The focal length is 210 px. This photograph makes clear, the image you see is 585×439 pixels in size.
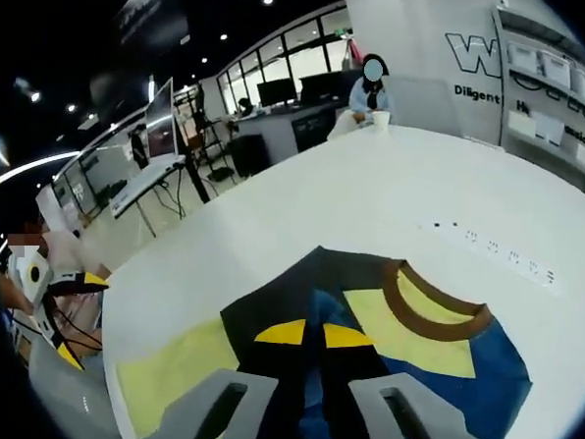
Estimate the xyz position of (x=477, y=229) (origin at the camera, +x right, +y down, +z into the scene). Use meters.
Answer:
(0.288, 0.012, 0.229)

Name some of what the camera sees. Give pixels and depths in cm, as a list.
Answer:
- shirt (416,325): 15.9 cm

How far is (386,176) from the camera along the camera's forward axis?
0.42 metres

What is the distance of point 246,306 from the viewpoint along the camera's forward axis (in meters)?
0.22

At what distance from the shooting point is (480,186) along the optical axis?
1.012 feet

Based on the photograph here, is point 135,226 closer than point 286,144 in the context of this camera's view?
No

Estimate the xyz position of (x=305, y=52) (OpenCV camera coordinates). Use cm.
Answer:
(16.2, -309.5, 291.8)

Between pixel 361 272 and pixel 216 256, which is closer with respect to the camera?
pixel 361 272

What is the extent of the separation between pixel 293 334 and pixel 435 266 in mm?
217

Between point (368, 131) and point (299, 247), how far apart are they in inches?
26.26

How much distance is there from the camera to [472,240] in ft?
0.71

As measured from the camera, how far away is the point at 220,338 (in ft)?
0.66

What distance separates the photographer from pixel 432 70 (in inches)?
54.40

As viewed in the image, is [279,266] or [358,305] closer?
[358,305]

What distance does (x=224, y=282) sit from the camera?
28.0cm

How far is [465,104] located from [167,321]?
262.1 centimetres

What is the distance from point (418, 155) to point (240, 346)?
1.919ft

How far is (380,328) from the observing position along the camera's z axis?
17.2 cm
